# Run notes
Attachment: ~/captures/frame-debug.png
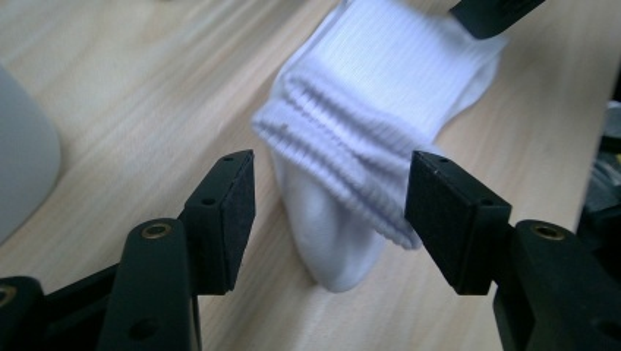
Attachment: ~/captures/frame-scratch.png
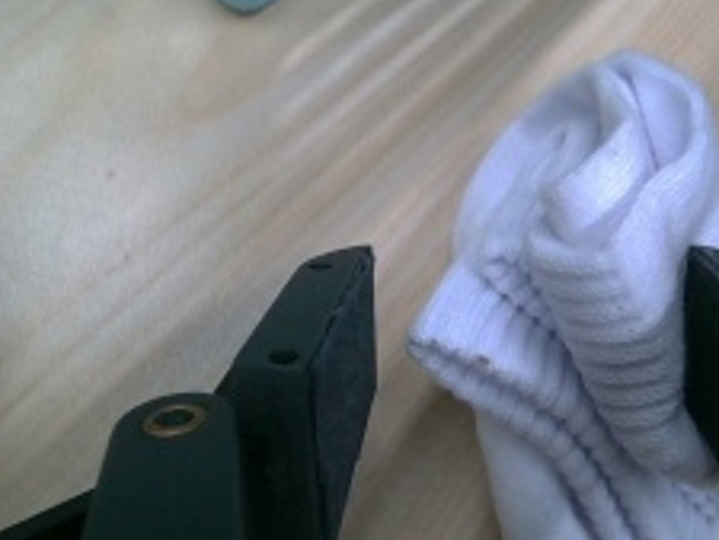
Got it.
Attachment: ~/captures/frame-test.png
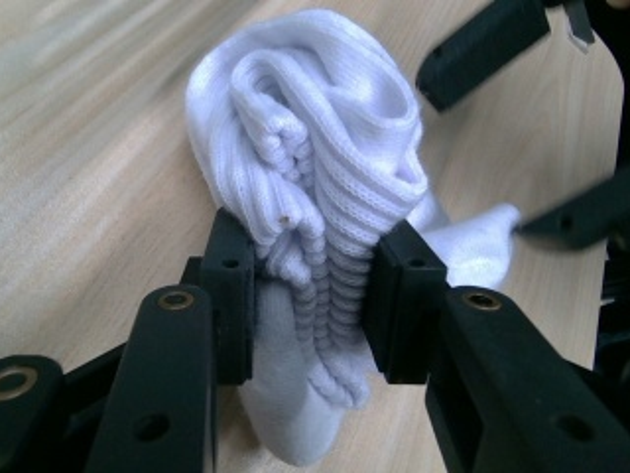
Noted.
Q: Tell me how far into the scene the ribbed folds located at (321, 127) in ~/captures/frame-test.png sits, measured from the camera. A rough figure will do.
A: 9 centimetres
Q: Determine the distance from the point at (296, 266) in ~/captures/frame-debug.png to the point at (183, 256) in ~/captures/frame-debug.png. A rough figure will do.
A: 8 centimetres
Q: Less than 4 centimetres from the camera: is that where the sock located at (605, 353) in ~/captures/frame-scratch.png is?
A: nope
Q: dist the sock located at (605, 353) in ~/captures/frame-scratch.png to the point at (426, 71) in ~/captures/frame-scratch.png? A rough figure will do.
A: 9 centimetres
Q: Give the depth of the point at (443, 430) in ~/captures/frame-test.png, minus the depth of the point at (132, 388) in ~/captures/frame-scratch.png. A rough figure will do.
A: -5 centimetres
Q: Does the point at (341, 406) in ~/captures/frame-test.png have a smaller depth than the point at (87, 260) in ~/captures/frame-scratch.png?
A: yep
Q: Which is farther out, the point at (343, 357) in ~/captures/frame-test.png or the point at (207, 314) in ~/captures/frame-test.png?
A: the point at (343, 357) in ~/captures/frame-test.png
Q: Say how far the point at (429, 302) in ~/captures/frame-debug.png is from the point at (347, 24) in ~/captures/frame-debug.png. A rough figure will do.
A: 14 centimetres
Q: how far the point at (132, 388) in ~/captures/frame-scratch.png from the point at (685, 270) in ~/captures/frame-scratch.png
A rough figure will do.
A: 9 centimetres
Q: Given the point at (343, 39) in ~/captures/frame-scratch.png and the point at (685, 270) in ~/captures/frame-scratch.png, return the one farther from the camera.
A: the point at (343, 39) in ~/captures/frame-scratch.png
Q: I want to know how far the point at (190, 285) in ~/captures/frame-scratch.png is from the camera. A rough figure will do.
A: 13 centimetres
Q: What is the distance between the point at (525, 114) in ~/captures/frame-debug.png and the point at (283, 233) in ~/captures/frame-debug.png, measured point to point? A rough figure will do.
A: 17 centimetres
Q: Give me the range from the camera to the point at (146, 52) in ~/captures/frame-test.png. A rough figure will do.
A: 12 centimetres
